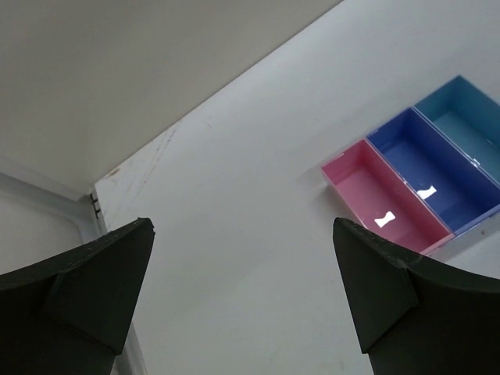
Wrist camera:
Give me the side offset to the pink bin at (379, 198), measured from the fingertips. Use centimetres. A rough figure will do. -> right by 19 cm
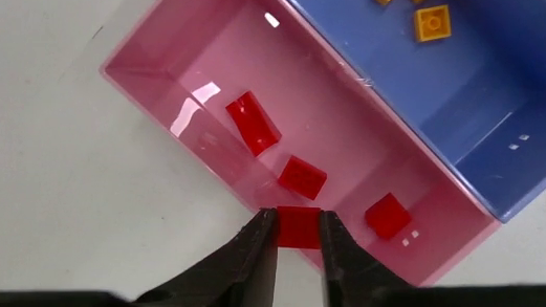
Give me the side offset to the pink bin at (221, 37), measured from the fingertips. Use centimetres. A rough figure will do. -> left by 4 cm
